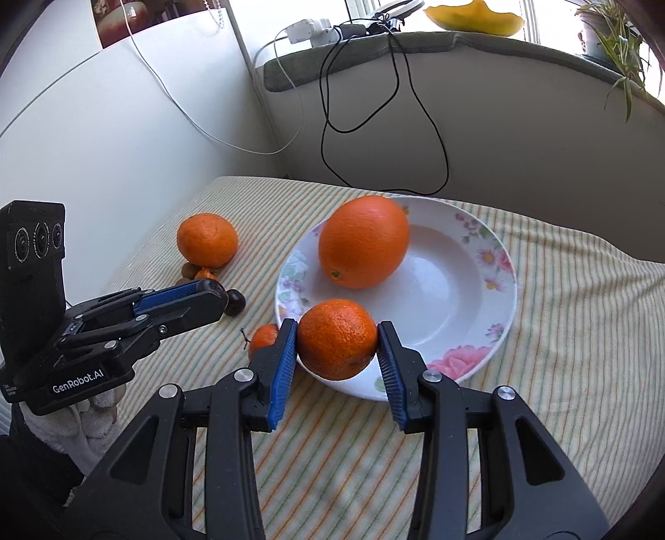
The z-distance from the camera to the floral plate at (495,291) is fifteen centimetres.
For the mandarin at (337,339) versus the spot at pixel (421,58), closer to the camera is the mandarin at (337,339).
Relative to the camera, the spot at pixel (500,278) sits at a depth of fifteen centimetres.
Depth comparison of the spot at pixel (221,261) and the spot at pixel (422,180): the farther is the spot at pixel (422,180).
The spot at pixel (415,112) has a depth from the camera of thirty-eight centimetres.
The range from the camera to the spot at pixel (292,79) is forty-three centimetres.
The range from the camera to the spot at pixel (179,70) is thirty-three centimetres.
The estimated distance from the floral plate at (495,291) to the mandarin at (337,339) is twelve centimetres.
